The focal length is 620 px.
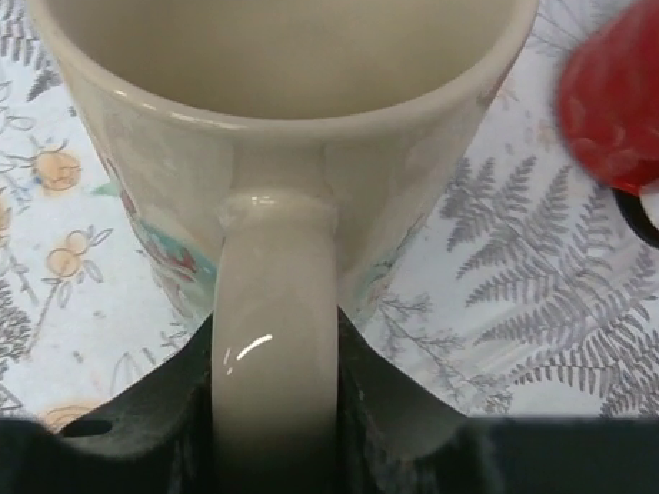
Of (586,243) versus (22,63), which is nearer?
(22,63)

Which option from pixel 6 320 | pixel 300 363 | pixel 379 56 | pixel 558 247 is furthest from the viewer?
pixel 558 247

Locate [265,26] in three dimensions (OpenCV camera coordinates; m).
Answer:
(-0.017, -0.058, 0.161)

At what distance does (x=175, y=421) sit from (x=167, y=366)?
25 millimetres

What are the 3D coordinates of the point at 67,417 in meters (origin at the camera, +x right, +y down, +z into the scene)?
(-0.105, 0.068, 0.241)

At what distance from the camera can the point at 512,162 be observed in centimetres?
29.1

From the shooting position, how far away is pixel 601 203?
29.8 centimetres

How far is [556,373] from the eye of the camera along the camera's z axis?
0.28 metres

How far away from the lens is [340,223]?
107mm

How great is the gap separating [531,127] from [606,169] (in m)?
0.04

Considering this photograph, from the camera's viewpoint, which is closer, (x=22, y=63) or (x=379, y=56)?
(x=379, y=56)

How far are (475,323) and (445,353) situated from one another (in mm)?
19

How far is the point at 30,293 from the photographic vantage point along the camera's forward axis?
0.797 feet

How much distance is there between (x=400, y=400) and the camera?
0.283 feet

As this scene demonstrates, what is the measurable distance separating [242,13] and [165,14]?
0.02m

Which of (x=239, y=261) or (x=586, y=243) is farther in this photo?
(x=586, y=243)

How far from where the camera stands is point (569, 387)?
0.28 m

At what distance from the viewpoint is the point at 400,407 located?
83mm

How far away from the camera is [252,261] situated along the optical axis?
9.5cm

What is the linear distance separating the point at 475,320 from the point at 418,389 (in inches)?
7.65

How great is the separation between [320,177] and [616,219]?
0.24 metres

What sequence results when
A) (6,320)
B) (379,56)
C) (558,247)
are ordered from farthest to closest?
(558,247), (6,320), (379,56)

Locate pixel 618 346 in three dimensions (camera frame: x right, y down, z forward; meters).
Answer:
(0.131, 0.045, 0.292)
